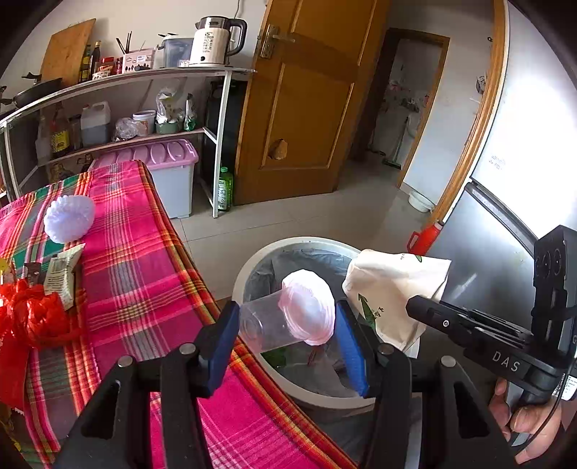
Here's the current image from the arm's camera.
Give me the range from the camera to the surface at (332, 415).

Roughly 177 mm

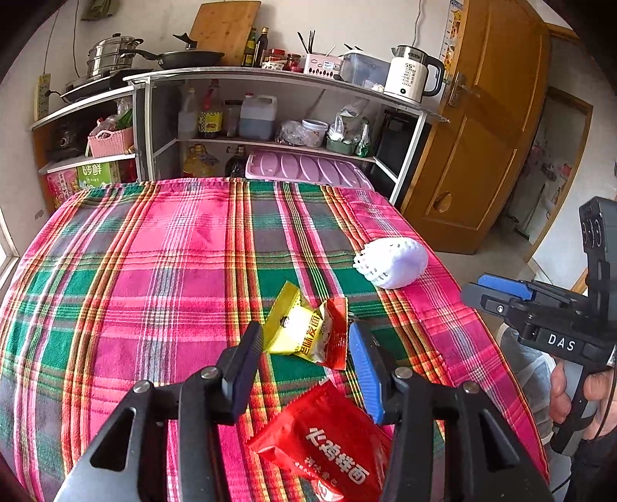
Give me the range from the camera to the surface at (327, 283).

Roughly 226 mm

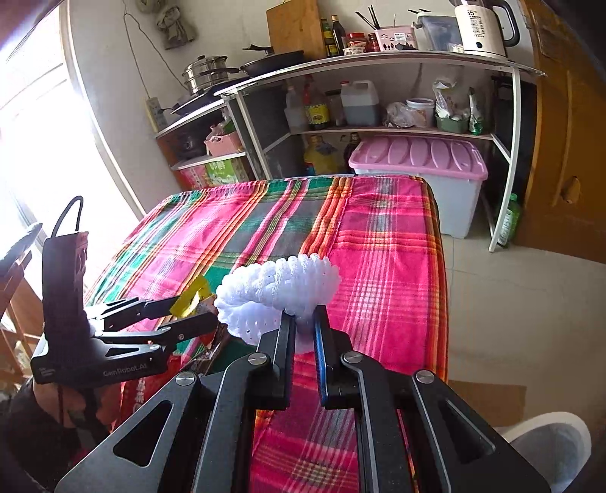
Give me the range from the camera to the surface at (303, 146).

Roughly 1234 mm

